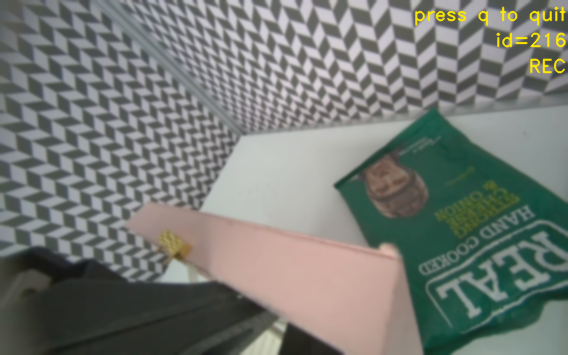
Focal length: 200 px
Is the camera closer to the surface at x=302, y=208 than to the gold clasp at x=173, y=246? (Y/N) N
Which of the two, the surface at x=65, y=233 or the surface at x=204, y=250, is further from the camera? The surface at x=65, y=233
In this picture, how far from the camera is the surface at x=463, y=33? 9.3 inches
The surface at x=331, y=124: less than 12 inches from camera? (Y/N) N
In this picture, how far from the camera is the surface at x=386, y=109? 14.6 inches
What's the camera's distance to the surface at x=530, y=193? 8.2 inches
